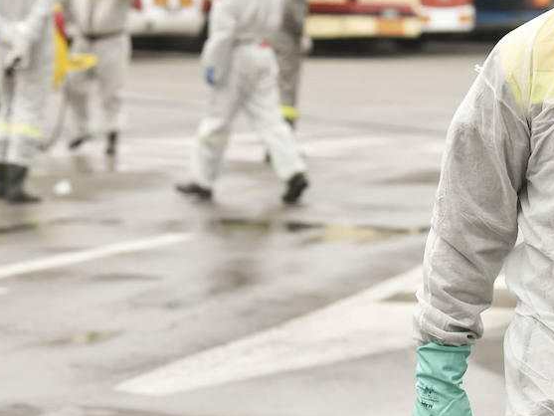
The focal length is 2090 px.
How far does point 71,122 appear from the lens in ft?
59.7

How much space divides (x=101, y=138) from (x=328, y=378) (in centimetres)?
1098

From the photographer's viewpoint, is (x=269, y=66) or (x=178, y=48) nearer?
(x=269, y=66)

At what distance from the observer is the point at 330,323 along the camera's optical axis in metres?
9.37

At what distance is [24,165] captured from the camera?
13.8 metres

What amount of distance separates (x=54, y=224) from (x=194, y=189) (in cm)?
160

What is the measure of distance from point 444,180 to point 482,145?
10 cm

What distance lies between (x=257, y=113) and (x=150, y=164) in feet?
9.85

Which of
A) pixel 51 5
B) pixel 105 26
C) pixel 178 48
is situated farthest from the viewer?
pixel 178 48

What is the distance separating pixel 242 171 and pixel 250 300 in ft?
20.0

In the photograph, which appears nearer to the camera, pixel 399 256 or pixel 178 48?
pixel 399 256

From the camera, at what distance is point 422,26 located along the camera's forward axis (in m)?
36.2

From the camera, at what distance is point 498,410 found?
761 centimetres

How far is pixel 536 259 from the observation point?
3702 mm

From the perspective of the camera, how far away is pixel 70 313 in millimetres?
9570

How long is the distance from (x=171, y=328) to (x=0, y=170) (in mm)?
5023

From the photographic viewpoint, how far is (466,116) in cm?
372

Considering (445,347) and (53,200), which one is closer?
(445,347)

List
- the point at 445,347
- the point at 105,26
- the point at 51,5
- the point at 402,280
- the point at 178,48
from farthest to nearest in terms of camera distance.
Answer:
the point at 178,48, the point at 105,26, the point at 51,5, the point at 402,280, the point at 445,347

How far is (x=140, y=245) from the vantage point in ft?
38.9

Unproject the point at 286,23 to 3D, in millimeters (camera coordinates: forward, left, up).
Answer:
(17082, -81, 1512)

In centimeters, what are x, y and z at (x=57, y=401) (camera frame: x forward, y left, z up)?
(763, 80, -70)

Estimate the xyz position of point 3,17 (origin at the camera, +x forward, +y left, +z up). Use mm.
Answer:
(13720, 1800, 1253)
